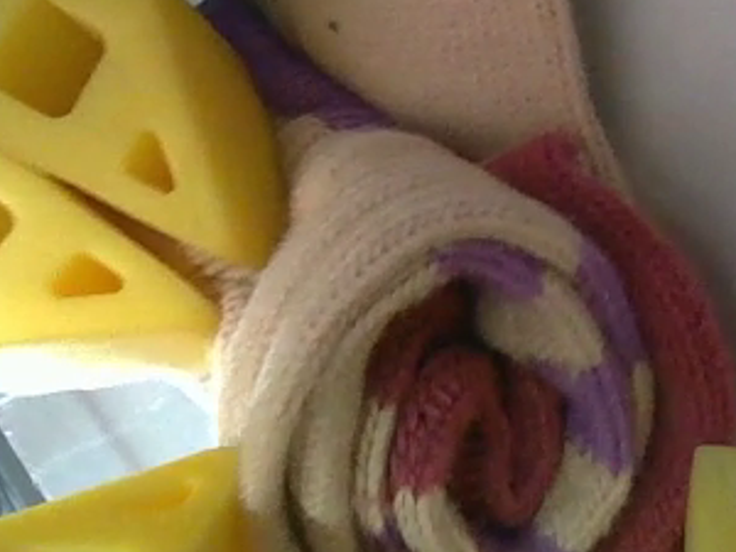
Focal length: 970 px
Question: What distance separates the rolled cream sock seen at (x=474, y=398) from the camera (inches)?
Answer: 3.7

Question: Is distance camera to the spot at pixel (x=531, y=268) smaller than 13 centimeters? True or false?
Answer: True.

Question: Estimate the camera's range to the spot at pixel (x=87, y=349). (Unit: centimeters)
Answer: 10.1

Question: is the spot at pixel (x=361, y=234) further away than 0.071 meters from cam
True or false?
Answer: True.

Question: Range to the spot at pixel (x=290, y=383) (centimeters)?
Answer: 9.0

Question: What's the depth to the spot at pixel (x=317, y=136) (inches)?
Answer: 4.3

